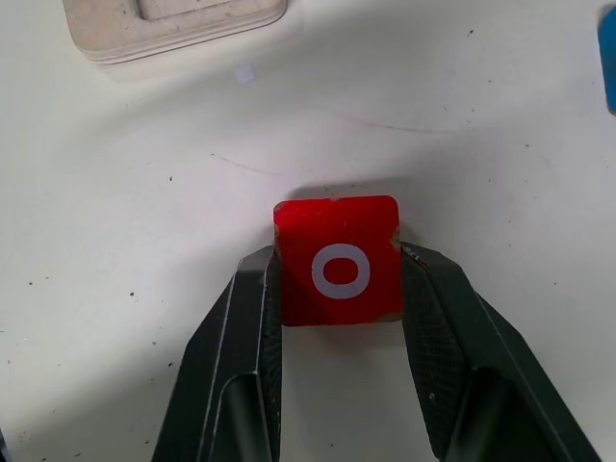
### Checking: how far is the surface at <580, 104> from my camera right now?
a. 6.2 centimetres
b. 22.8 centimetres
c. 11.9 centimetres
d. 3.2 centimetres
c.

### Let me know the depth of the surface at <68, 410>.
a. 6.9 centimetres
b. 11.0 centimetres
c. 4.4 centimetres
b.

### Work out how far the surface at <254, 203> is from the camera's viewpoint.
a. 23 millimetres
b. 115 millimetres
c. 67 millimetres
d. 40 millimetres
b.

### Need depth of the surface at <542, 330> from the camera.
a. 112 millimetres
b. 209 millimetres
a.

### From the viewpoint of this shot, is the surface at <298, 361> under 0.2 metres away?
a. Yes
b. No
a.

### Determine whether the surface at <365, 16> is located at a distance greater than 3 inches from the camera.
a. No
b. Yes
b.

